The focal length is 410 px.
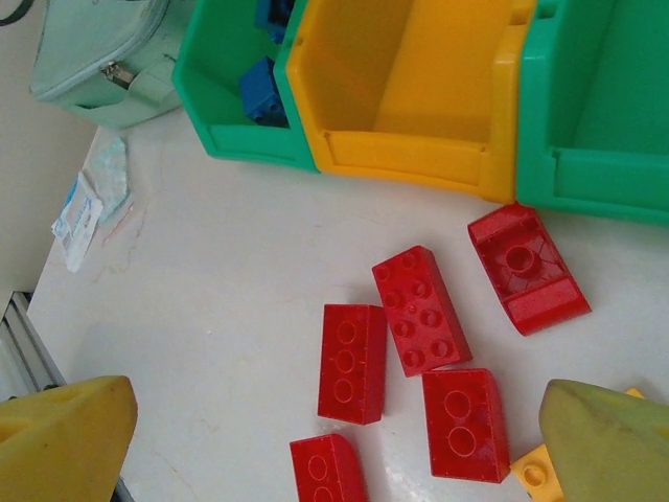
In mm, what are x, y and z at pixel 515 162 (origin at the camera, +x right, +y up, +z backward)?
(79, 38, -176)

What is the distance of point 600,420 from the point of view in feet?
0.24

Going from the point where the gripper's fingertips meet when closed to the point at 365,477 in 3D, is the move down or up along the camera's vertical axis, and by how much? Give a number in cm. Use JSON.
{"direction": "down", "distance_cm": 9.6}

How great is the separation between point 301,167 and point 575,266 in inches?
6.59

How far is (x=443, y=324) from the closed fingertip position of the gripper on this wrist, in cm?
12.7

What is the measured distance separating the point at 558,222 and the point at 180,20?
32.4cm

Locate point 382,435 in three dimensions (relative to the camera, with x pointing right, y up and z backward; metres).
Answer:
(0.028, -0.105, -0.233)

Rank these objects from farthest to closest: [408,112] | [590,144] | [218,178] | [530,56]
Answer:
[218,178]
[408,112]
[590,144]
[530,56]

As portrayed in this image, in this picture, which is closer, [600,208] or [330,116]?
[600,208]

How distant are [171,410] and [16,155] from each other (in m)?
0.42

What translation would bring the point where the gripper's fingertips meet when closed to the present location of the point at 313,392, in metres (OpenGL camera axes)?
(-0.014, -0.058, -0.172)

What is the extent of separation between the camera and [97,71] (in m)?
0.37

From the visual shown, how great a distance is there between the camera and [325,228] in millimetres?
287

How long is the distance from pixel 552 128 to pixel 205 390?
0.30 metres

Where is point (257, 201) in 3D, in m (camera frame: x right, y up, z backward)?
(-0.061, 0.040, -0.334)

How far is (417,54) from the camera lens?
0.880ft

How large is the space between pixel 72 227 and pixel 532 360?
53.8 centimetres

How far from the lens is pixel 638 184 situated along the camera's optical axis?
6.01 inches

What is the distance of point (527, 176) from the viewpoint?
0.17 m

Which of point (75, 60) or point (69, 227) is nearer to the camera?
point (75, 60)

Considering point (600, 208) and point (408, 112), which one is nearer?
point (600, 208)

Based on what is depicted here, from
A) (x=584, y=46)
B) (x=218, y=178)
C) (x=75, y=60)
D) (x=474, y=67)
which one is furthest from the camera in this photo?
(x=75, y=60)

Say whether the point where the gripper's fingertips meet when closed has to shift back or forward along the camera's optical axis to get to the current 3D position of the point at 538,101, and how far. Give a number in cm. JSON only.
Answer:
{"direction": "forward", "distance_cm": 6.1}

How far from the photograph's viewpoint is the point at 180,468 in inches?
12.79

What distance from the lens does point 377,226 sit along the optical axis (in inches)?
10.36

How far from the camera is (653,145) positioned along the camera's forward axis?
183mm

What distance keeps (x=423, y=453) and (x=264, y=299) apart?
0.497 feet
